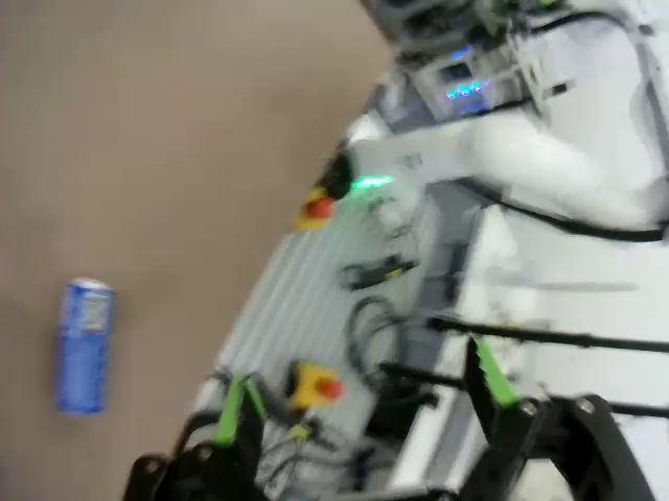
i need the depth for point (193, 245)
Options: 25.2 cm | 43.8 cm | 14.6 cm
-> 43.8 cm
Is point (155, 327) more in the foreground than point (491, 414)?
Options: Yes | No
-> No
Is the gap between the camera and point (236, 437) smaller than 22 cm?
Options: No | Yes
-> Yes
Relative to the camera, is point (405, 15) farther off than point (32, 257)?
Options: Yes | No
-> Yes
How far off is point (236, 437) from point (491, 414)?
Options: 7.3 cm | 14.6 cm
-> 7.3 cm
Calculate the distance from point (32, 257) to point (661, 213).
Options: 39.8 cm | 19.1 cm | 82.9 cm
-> 82.9 cm
